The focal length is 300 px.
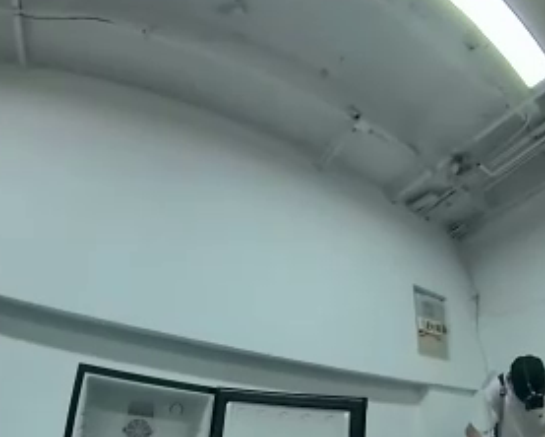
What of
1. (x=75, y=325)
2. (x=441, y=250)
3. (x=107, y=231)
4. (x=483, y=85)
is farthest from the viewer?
(x=441, y=250)

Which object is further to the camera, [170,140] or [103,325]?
[170,140]

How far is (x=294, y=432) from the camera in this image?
0.608 metres

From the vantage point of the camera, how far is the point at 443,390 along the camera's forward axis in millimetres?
1883

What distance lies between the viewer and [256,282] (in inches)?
62.21

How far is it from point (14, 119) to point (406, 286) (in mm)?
2873

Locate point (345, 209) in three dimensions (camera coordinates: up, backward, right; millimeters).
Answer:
(77, -2249, 538)

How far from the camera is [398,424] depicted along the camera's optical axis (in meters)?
1.572

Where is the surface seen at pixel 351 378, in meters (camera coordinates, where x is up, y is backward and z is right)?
(-0.955, -1.608, 0.505)

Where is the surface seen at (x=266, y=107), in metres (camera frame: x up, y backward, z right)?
(0.795, -2.189, -0.037)

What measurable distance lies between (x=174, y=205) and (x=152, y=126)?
62.9 centimetres

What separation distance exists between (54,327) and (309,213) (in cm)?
165.2

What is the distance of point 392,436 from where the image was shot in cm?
150.8

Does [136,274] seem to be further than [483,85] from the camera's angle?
No

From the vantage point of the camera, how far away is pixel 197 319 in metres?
1.325

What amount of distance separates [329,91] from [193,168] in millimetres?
1072

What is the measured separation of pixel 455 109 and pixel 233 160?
1.692 m

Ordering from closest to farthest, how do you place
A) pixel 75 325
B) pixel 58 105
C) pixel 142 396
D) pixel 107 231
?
pixel 142 396 < pixel 75 325 < pixel 107 231 < pixel 58 105

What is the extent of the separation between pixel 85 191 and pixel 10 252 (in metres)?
0.489

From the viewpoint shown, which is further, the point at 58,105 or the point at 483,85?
the point at 483,85

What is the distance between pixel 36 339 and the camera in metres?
1.055

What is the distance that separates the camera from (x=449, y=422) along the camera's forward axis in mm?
1759

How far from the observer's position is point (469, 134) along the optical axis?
2276mm
